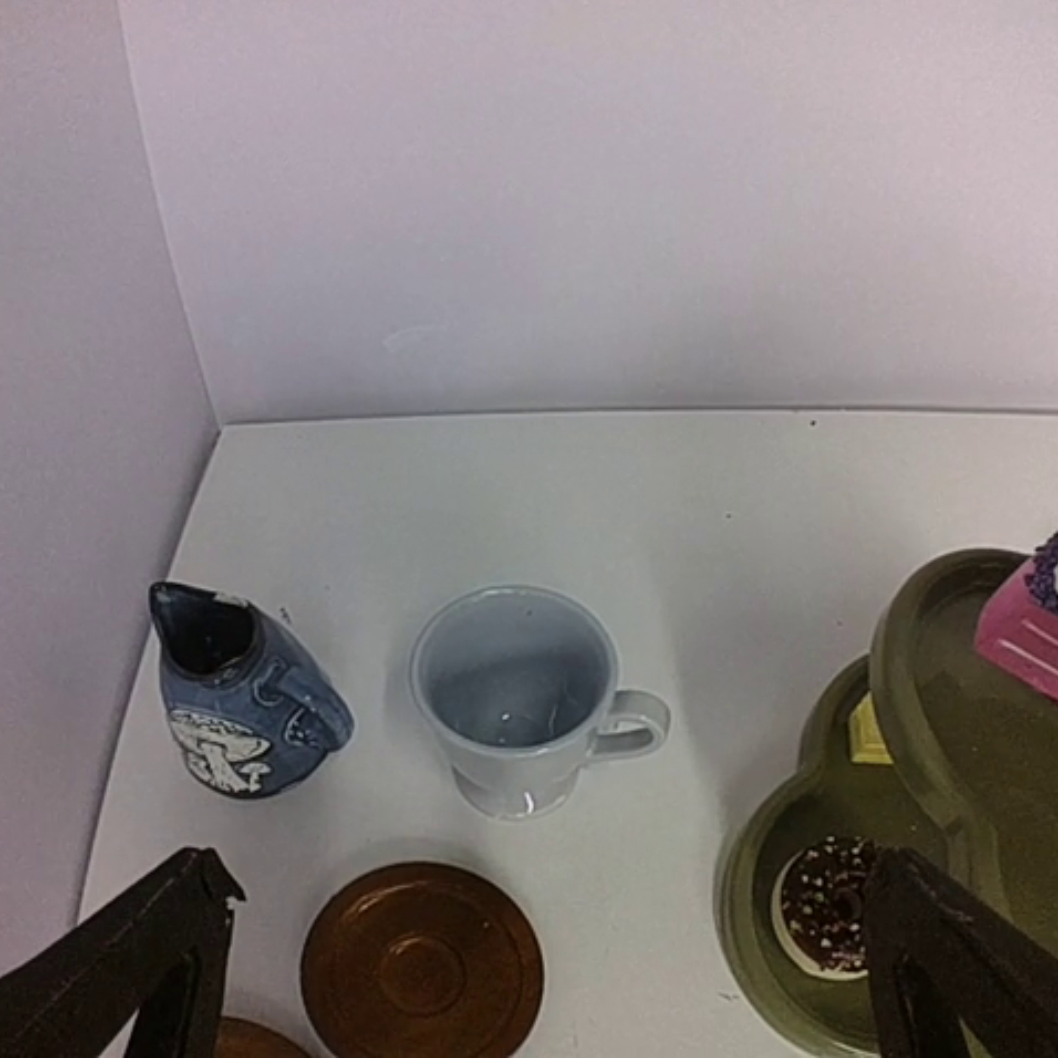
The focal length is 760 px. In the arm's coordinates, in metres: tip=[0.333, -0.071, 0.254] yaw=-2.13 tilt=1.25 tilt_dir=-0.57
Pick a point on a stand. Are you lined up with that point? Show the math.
Stand: pixel (1017, 837)
Spot straight below the gripper: below the picture
Error right in the picture ≈ 0.162 m
Error up in the picture ≈ 0.044 m
Picture right, in the arm's axes = (cos(yaw), sin(yaw)) = (cos(-2.13), sin(-2.13)) = (-0.531, -0.848)
Picture up, in the arm's axes = (-sin(yaw), cos(yaw)) = (0.848, -0.531)
Move = error right * picture right + error up * picture up = 0.162 * (-0.531, -0.848) + 0.044 * (0.848, -0.531) = (-0.049, -0.161) m
New position = tip + move = (0.333, -0.071) + (-0.049, -0.161) = (0.284, -0.232) m
Distance to move = sqrt((-0.049)^2 + (-0.161)^2) = 0.168 m
Lined up (within 0.02 m)? 0.168 >= 0.02, so no
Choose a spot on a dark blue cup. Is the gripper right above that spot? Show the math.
Dark blue cup: pixel (237, 693)
Spot straight below the gripper: below the picture
Error right in the picture ≈ -0.136 m
Error up in the picture ≈ 0.144 m
Picture right, in the arm's axes = (cos(yaw), sin(yaw)) = (cos(-2.13), sin(-2.13)) = (-0.531, -0.848)
Picture up, in the arm's axes = (-sin(yaw), cos(yaw)) = (0.848, -0.531)
Move = error right * picture right + error up * picture up = -0.136 * (-0.531, -0.848) + 0.144 * (0.848, -0.531) = (0.194, 0.039) m
New position = tip + move = (0.333, -0.071) + (0.194, 0.039) = (0.527, -0.032) m
Distance to move = sqrt(0.194^2 + 0.039^2) = 0.198 m
Lined up (within 0.02 m)? 0.198 >= 0.02, so no
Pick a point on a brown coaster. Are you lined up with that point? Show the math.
Brown coaster: pixel (419, 963)
Spot straight below the gripper: below the picture
Error right in the picture ≈ -0.048 m
Error up in the picture ≈ 0.044 m
Picture right, in the arm's axes = (cos(yaw), sin(yaw)) = (cos(-2.13), sin(-2.13)) = (-0.531, -0.848)
Picture up, in the arm's axes = (-sin(yaw), cos(yaw)) = (0.848, -0.531)
Move = error right * picture right + error up * picture up = -0.048 * (-0.531, -0.848) + 0.044 * (0.848, -0.531) = (0.063, 0.017) m
New position = tip + move = (0.333, -0.071) + (0.063, 0.017) = (0.396, -0.054) m
Distance to move = sqrt(0.063^2 + 0.017^2) = 0.065 m
Lined up (within 0.02 m)? 0.065 >= 0.02, so no
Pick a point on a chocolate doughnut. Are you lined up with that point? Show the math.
Chocolate doughnut: pixel (831, 904)
Spot straight below the gripper: below the picture
Error right in the picture ≈ 0.134 m
Error up in the picture ≈ 0.061 m
Picture right, in the arm's axes = (cos(yaw), sin(yaw)) = (cos(-2.13), sin(-2.13)) = (-0.531, -0.848)
Picture up, in the arm's axes = (-sin(yaw), cos(yaw)) = (0.848, -0.531)
Move = error right * picture right + error up * picture up = 0.134 * (-0.531, -0.848) + 0.061 * (0.848, -0.531) = (-0.019, -0.146) m
New position = tip + move = (0.333, -0.071) + (-0.019, -0.146) = (0.314, -0.217) m
Distance to move = sqrt((-0.019)^2 + (-0.146)^2) = 0.147 m
Lined up (within 0.02 m)? 0.147 >= 0.02, so no
